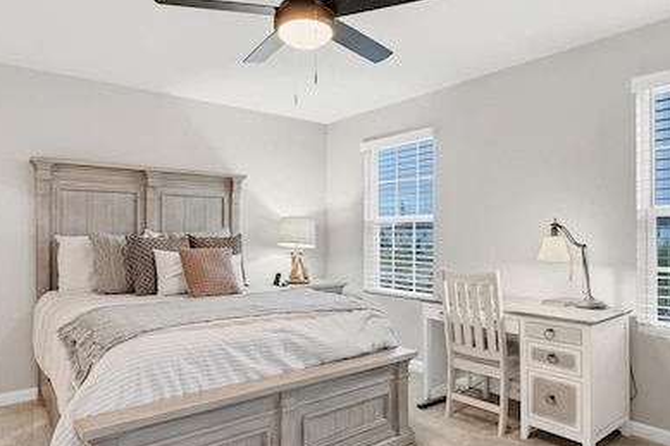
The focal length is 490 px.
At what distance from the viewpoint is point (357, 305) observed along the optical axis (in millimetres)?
2888

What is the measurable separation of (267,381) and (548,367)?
63.9 inches

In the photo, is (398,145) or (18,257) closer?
(18,257)

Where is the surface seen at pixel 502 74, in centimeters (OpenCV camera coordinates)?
(127, -112, 370)

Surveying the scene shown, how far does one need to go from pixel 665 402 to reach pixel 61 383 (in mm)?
3228

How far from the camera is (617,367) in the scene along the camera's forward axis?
2825 millimetres

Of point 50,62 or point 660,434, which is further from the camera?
point 50,62

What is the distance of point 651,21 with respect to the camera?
9.43 feet

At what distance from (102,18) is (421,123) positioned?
260cm

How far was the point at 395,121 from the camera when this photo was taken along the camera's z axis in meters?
4.62

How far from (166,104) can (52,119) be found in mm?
900

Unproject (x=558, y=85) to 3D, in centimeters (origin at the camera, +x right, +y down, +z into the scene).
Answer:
(154, -94, 334)

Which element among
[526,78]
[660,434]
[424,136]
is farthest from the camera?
[424,136]

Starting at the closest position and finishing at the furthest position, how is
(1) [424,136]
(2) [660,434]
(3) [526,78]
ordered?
(2) [660,434] → (3) [526,78] → (1) [424,136]

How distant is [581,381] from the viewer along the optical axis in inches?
103

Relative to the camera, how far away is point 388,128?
468cm

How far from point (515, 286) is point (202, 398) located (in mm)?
2453

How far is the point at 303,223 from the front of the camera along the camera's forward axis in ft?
15.5

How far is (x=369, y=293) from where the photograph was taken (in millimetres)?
4885

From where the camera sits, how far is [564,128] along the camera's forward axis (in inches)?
130

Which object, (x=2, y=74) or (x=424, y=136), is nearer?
(x=2, y=74)

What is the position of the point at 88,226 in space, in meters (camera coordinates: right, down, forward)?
(-1.90, 0.03, 3.87)

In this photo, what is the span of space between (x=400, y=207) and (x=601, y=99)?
2.00 m
